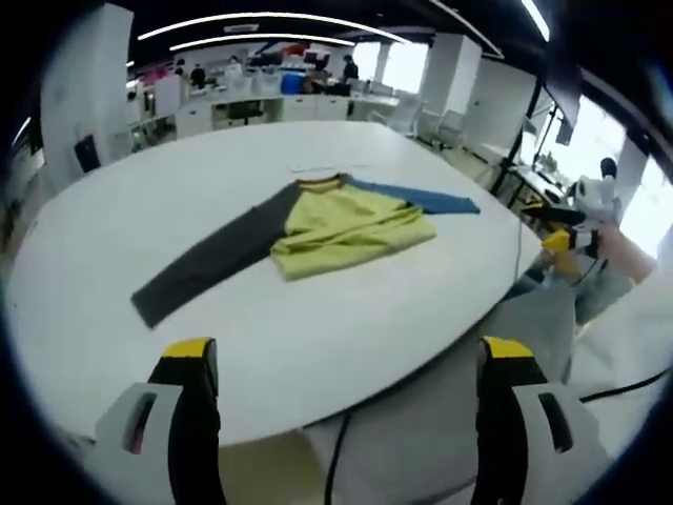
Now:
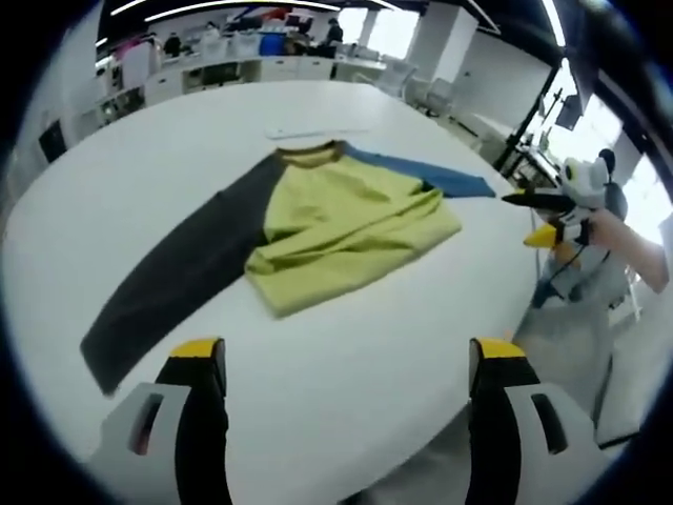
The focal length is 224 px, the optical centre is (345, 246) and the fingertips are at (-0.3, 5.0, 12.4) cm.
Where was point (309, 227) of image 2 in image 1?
[315, 229]
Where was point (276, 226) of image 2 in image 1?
[293, 227]
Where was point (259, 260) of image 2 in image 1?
[280, 246]
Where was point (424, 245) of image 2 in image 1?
[399, 244]
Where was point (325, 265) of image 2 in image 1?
[324, 252]
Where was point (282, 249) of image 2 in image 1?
[296, 240]
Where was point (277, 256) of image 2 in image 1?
[292, 243]
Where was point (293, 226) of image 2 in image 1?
[305, 228]
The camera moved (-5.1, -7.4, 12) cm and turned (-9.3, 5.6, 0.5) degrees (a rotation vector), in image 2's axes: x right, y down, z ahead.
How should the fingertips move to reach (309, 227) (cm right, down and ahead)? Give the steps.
Same point in image 1: (315, 229)
Lens distortion: small
Corrected for the turn = (315, 229) rotated by (9.3, -5.6, -0.5) degrees = (291, 191)
Parallax in y = 191 - 227 = -36 px
Pixels from centre = 191 - 246 = -55 px
Depth = (focal length · move down - pixels from centre · move ahead) / parallax = (224 · (-7.4) - (-55) · 12) / (-36) = (-1657.6 - (-660)) / (-36) = -997.6 / (-36) = 27.7 cm
Right of the camera = (x - centre x) · depth / focal length = (309 - 345) · 27.7 / 224 = -4.5 cm
Down from the camera = (y - centre y) · depth / focal length = (227 - 246) · 27.7 / 224 = -2.3 cm
From the fingertips = (right, down, depth) - fingertips = (-4.5, -2.3, 27.7) - (-0.3, 5.0, 12.4) = (-4.2, -7.3, 15.3) cm
Between the fingers? no
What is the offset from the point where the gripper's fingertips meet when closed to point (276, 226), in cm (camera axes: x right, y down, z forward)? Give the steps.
Same point in image 1: (293, 227)
Lens distortion: small
Corrected for the turn = (293, 227) rotated by (9.3, -5.6, -0.5) degrees = (267, 189)
Parallax in y = 189 - 226 = -37 px
Pixels from centre = 189 - 246 = -57 px
Depth = (focal length · move down - pixels from centre · move ahead) / parallax = (224 · (-7.4) - (-57) · 12) / (-37) = (-1657.6 - (-684)) / (-37) = -973.6 / (-37) = 26.3 cm
Right of the camera ≈ -8.5 cm
Down from the camera ≈ -2.5 cm
From the fingertips = (right, down, depth) - fingertips = (-8.5, -2.5, 26.3) - (-0.3, 5.0, 12.4) = (-8.2, -7.5, 13.9) cm
Between the fingers? no
